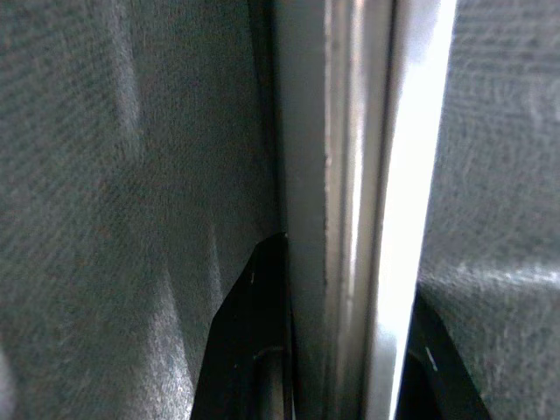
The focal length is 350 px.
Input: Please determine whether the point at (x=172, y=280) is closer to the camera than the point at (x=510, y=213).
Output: No.
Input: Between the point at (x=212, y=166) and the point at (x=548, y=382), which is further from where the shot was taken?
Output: point at (x=212, y=166)
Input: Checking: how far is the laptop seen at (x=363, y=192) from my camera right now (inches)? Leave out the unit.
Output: 2.0
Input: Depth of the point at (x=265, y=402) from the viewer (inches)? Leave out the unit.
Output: 2.4
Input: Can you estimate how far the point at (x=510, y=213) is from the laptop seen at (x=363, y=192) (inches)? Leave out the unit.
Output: 1.2
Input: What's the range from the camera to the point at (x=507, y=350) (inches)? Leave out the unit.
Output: 2.5
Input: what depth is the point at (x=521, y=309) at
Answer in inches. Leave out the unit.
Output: 2.5
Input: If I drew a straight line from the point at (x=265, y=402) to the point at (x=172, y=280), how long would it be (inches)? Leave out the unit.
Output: 1.6
